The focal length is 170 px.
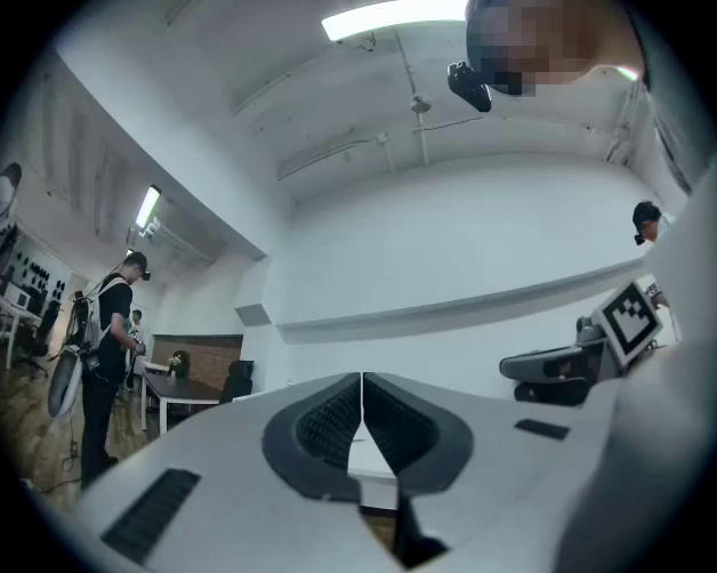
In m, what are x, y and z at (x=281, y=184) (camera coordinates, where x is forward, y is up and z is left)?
(1.801, 1.245, 0.937)

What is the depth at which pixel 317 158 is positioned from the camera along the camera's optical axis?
156.3 cm

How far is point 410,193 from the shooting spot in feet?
4.756

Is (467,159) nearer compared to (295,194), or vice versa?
(467,159)

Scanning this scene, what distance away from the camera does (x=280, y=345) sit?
1.385 meters

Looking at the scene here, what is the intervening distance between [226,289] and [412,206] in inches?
98.22

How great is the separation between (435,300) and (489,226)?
0.721 metres

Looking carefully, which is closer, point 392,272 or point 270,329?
point 392,272

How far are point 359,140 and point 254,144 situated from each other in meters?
1.149

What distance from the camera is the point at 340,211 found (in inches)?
66.39

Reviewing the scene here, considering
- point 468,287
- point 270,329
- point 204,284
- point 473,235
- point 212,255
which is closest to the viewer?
point 468,287

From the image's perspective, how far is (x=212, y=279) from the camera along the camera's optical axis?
2373 millimetres

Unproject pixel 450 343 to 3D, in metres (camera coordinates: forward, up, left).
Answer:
(0.992, -0.361, -0.584)

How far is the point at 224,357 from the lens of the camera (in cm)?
173.2

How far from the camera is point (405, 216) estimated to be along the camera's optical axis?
1.351 metres

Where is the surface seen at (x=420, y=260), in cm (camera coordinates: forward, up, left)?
(114.0, 17.7, -43.0)

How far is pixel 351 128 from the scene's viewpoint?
1.418 m

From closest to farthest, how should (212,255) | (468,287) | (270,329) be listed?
(468,287)
(270,329)
(212,255)

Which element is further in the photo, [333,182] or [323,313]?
[333,182]

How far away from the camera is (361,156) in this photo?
1555 mm

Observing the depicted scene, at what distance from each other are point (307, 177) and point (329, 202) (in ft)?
1.332

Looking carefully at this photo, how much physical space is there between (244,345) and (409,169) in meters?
2.451

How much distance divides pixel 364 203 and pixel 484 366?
1.669m
